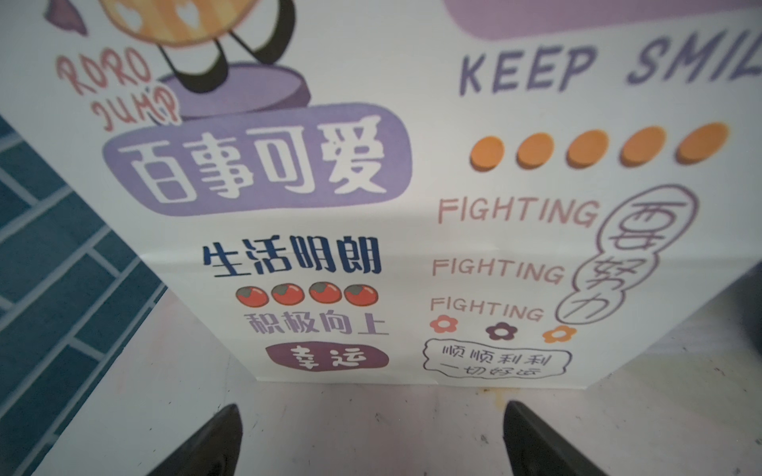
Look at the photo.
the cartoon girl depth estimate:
5.7 cm.
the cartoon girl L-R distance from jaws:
Left by 4.1 cm.
